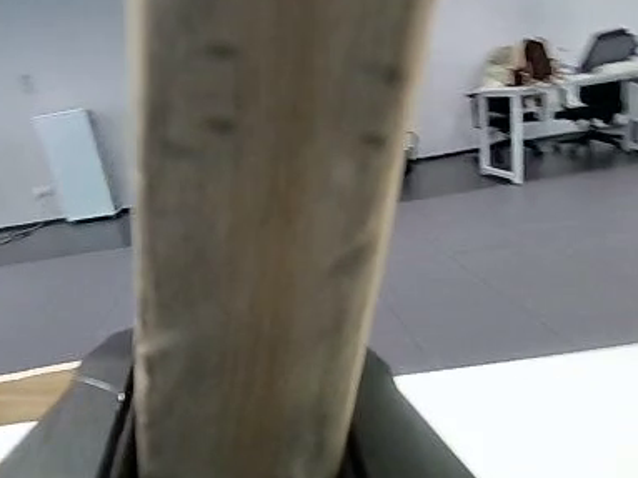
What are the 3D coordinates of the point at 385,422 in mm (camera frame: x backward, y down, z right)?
(-66, 24, 9)

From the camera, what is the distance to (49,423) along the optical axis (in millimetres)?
57

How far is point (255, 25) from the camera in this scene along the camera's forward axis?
0.051m

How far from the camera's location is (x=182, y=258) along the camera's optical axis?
0.184 feet

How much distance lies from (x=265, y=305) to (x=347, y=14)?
31 millimetres

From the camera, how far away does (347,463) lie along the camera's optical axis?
62 millimetres

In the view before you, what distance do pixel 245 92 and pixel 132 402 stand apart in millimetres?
41

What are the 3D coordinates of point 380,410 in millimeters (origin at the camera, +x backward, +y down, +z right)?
(-68, 23, 8)

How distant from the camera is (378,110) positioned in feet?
0.185

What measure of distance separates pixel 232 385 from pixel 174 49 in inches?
1.45

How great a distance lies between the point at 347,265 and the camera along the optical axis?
6.0 cm

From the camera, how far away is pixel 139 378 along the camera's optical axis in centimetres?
5.7

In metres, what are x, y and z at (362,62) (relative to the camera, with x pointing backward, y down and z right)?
(-0.054, -0.017, 0.004)

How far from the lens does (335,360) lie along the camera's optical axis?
0.060 metres

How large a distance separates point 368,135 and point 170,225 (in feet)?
0.077

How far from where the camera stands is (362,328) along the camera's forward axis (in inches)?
2.43
